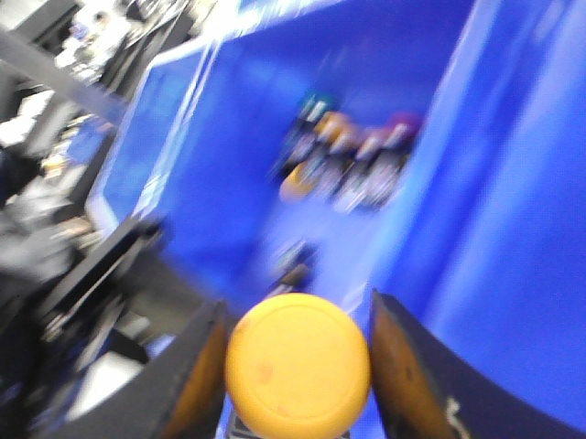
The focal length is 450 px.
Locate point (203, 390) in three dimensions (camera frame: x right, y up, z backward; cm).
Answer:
(-1.8, -3.5, -8.8)

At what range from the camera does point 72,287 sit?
19.3 centimetres

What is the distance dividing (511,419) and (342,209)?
1.439ft

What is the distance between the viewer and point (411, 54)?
16.85 inches

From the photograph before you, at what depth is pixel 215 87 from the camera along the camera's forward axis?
57.8 cm

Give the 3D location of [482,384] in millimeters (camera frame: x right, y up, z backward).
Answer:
(31, -29, -74)

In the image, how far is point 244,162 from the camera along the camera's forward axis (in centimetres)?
61.6

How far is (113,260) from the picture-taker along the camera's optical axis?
19.2 cm

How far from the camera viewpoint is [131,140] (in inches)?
35.52

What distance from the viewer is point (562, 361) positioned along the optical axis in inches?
8.39

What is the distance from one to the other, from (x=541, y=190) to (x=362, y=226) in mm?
298

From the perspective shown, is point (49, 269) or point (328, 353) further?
point (49, 269)

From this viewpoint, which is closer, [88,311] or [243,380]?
[243,380]

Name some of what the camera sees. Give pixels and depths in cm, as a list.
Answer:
- yellow button (298, 365): 10.6 cm

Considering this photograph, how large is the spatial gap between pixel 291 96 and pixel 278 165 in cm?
9.7

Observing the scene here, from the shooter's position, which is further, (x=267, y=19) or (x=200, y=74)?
(x=200, y=74)

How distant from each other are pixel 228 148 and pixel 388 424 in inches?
20.90

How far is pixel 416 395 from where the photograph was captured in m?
0.079
